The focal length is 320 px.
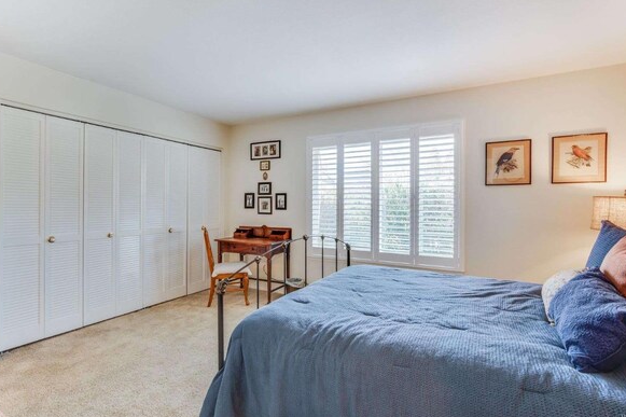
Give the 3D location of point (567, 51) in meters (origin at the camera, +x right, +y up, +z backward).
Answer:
(2.01, 1.25, -2.52)

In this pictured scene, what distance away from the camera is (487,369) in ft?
3.69

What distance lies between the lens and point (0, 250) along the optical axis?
2.64 meters

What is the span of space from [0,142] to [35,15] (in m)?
1.18

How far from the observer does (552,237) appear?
9.93ft

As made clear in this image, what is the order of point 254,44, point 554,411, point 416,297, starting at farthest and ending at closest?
1. point 254,44
2. point 416,297
3. point 554,411

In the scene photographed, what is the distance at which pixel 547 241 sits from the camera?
3042 millimetres

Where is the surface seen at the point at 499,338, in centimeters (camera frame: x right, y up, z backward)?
(77, -54, -134)

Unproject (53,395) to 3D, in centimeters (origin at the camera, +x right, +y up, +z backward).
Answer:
(-167, -121, -209)

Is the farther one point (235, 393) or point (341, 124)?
point (341, 124)

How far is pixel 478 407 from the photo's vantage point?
108cm

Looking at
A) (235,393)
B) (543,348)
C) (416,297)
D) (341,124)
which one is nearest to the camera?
(543,348)

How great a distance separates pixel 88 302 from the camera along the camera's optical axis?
3.25m

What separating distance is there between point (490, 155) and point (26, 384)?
4.28 meters

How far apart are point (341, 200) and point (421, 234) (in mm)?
1047

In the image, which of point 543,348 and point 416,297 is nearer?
point 543,348

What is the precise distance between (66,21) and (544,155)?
4.03 meters

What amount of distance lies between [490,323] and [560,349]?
0.31 metres

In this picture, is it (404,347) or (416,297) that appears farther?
(416,297)

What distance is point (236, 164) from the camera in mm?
4931

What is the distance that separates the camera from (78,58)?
271 cm

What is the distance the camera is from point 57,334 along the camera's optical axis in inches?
118

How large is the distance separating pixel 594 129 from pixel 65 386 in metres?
4.65
